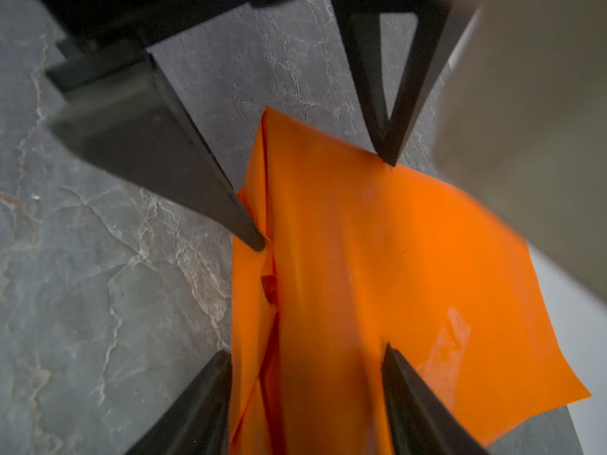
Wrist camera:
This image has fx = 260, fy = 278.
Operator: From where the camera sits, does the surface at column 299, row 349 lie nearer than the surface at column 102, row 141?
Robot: No.
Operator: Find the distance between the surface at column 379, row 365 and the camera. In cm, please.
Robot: 9.7 centimeters.
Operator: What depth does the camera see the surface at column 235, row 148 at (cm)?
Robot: 17.6 centimeters.
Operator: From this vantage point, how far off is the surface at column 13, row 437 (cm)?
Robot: 9.5 centimeters.
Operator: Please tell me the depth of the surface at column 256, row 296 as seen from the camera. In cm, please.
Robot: 9.3 centimeters.
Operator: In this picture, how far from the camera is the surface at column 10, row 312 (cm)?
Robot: 10.2 centimeters.
